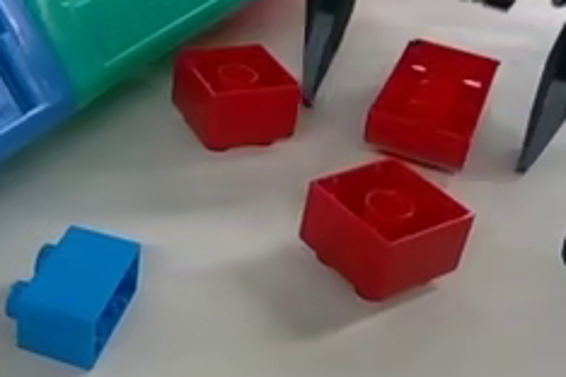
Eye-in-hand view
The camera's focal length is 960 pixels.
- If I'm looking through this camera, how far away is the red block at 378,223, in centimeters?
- 25 centimeters.
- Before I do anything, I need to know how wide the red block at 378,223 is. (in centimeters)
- 4 centimeters.
